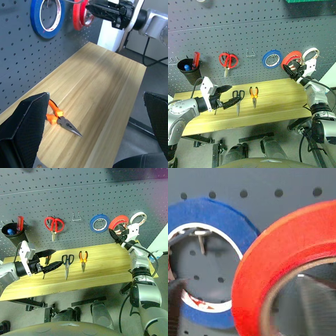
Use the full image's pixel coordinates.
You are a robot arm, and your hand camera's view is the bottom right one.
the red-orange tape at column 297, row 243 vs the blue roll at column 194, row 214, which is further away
The blue roll.
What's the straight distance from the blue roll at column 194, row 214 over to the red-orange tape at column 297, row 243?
87 mm.
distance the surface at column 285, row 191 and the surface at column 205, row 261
84 mm.
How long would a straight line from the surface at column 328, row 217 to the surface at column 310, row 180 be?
41 mm.
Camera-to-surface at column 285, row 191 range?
152 mm.
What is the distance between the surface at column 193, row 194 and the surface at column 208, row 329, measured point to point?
136 mm.
